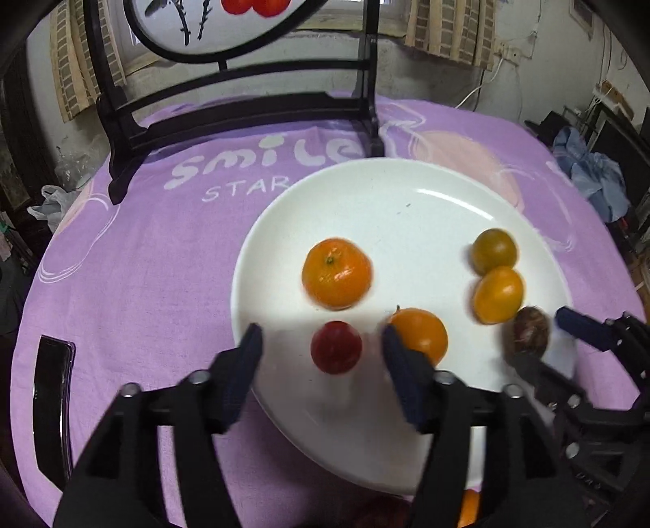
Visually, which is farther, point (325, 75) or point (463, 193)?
point (325, 75)

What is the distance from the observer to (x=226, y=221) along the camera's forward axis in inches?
7.94

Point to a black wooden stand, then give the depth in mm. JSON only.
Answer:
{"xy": [228, 110], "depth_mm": 256}

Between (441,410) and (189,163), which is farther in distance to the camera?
(189,163)

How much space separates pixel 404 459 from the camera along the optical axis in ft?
0.320

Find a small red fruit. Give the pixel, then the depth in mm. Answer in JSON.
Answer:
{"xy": [336, 346], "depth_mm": 124}

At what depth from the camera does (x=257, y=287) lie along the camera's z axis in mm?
148

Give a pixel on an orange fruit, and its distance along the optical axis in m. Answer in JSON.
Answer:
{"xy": [423, 335], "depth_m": 0.116}

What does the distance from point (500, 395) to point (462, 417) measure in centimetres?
2.1

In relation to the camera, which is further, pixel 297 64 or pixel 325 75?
pixel 325 75

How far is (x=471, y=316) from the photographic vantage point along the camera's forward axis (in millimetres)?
155

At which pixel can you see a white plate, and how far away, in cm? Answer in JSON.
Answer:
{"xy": [366, 211], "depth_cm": 20.7}

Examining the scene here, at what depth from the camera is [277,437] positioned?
118 millimetres

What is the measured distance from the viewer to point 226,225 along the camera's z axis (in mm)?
199

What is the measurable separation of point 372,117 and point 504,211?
0.175 m

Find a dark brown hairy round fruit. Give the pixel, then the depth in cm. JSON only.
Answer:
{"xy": [530, 331], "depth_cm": 12.0}

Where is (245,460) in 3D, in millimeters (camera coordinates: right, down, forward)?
(-44, 112, 108)

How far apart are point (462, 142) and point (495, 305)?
0.869ft

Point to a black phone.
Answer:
(53, 402)

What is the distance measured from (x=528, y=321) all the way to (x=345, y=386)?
0.430 ft

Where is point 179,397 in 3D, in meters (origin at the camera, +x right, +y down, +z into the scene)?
(-0.045, 0.041, 0.062)

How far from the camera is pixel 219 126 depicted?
26.7cm

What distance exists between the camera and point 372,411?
0.400 ft
